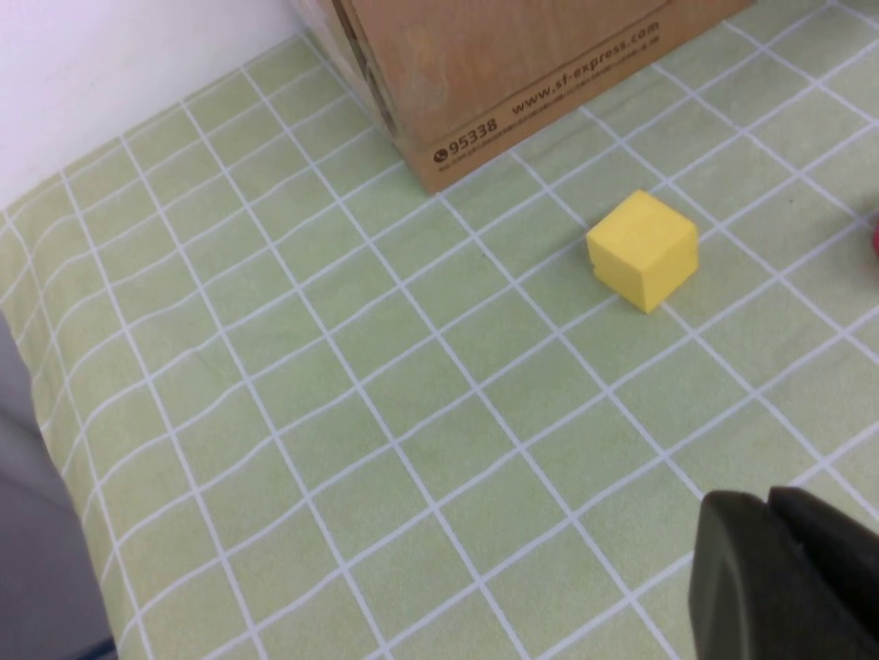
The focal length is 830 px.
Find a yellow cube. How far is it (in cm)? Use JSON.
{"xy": [642, 249], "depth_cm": 38.1}
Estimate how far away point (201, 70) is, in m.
0.591
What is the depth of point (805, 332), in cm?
37.7
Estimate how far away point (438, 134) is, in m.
0.442
